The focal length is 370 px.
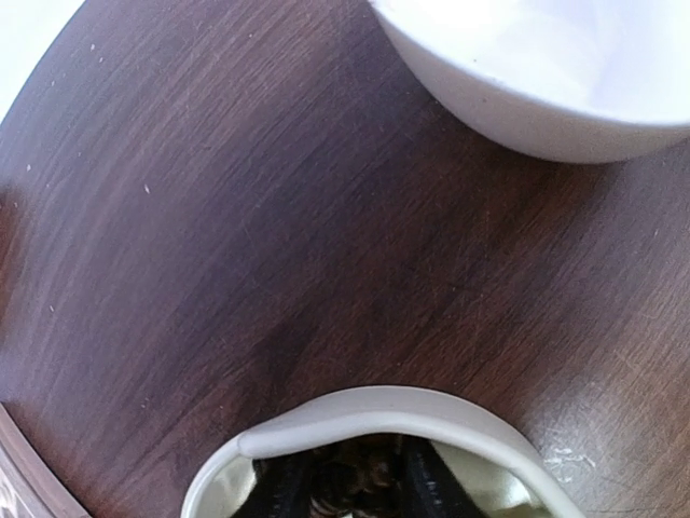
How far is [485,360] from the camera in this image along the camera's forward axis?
11.0 cm

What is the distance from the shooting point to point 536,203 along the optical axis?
0.375 feet

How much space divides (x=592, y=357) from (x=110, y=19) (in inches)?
15.40

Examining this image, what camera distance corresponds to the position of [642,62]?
0.336ft

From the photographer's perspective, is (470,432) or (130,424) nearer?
(470,432)

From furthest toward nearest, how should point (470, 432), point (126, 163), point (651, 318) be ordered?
point (126, 163) → point (651, 318) → point (470, 432)

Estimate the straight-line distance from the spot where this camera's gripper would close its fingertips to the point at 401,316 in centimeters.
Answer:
4.7

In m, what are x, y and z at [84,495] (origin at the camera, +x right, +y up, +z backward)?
(-0.160, -0.144, -0.146)

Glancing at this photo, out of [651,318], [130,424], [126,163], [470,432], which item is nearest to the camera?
[470,432]

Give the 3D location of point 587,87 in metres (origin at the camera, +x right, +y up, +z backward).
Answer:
(0.091, 0.064, -0.110)

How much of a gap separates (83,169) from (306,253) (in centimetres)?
16.9

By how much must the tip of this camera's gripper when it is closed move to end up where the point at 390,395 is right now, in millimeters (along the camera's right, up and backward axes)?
(11, 10, -20)

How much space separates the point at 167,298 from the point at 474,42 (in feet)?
0.552

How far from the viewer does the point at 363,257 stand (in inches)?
5.00

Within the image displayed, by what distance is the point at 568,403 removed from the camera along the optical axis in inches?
3.93

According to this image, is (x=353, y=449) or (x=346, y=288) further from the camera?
(x=346, y=288)

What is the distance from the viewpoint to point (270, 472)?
7.0 centimetres

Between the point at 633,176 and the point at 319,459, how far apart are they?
14.1 cm

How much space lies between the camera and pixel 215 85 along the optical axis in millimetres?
163

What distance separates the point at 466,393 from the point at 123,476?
172 millimetres

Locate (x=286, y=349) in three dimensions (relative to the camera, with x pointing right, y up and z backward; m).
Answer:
(-0.023, -0.034, -0.129)

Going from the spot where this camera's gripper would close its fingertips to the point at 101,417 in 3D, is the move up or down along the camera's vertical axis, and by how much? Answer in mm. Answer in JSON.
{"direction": "down", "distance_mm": 30}

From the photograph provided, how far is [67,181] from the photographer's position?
0.188m

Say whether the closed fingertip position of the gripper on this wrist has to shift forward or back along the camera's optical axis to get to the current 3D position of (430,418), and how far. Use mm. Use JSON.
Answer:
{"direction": "back", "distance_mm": 17}

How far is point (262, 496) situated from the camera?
0.061 m

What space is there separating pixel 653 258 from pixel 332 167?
4.93 inches

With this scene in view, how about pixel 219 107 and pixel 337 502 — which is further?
pixel 219 107
